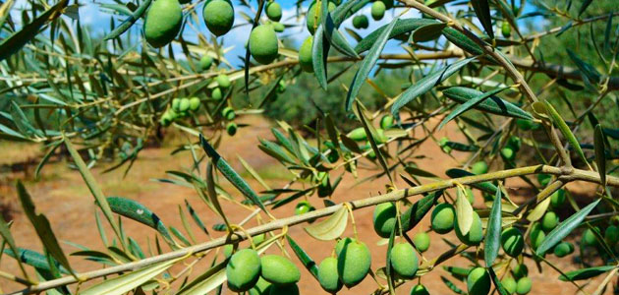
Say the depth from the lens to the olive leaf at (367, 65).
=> Depth: 363 millimetres.
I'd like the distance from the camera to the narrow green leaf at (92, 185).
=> Approximately 375 millimetres.
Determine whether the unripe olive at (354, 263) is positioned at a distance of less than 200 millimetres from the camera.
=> No.
